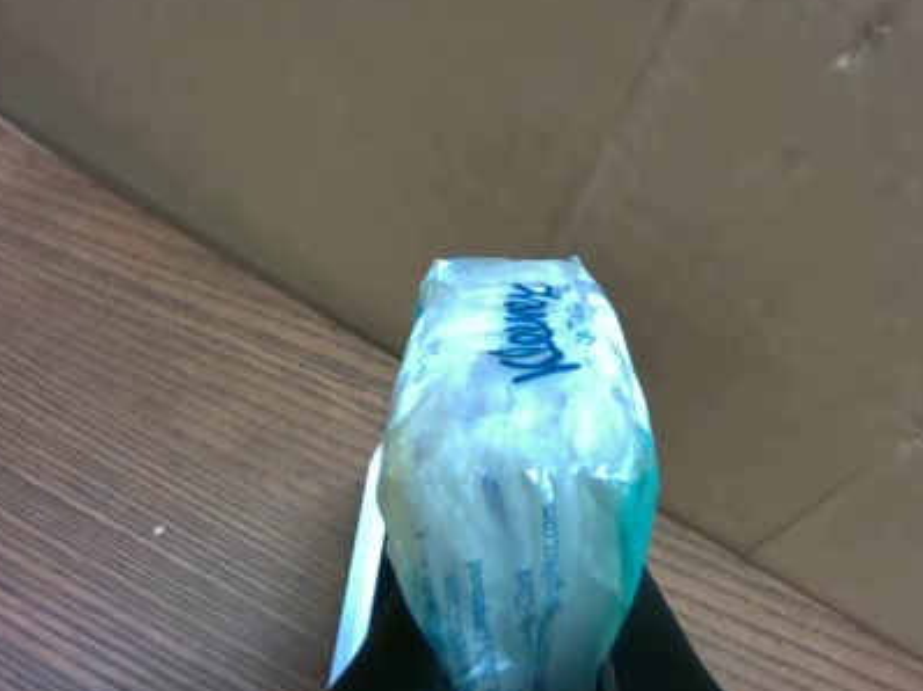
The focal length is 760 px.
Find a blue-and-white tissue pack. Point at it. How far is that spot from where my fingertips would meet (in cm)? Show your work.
Where the fingertips would meet: at (550, 562), depth ≈ 9.5 cm
Blue-and-white tissue pack: at (520, 453), depth ≈ 7.0 cm
Forward = object depth - fingertip depth = 7.0 - 9.5 = -2.5 cm
Right of the fingertips ≈ -0.3 cm
Down from the fingertips ≈ -1.9 cm
Total distance = √(forward² + right² + down²) = √((-2.5)² + (-0.3)² + (-1.9)²) = 3.2 cm
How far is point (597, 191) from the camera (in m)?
0.25
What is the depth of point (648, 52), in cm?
20.8
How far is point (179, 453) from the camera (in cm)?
29.5
